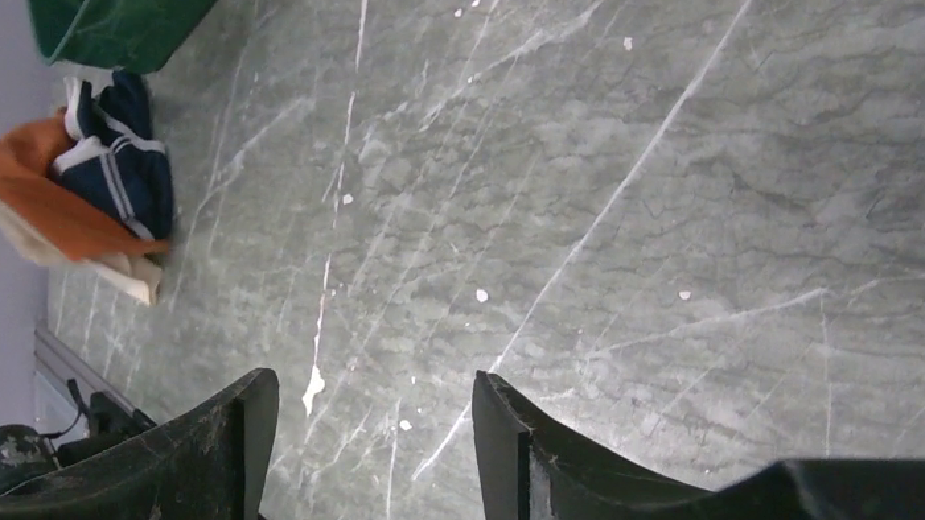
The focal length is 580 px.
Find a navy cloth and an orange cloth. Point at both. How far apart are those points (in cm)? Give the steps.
Navy cloth: at (112, 170), depth ≈ 47.2 cm
Orange cloth: at (7, 170), depth ≈ 43.9 cm
Gap in the image plane ≈ 6.7 cm
Depth gap = 47.2 - 43.9 = 3.3 cm
Total distance = √(gap in the image plane² + depth gap²) = √(6.7² + 3.3²) = 7.5 cm
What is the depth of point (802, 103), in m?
0.203
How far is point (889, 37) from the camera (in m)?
0.187
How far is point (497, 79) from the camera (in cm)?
28.2
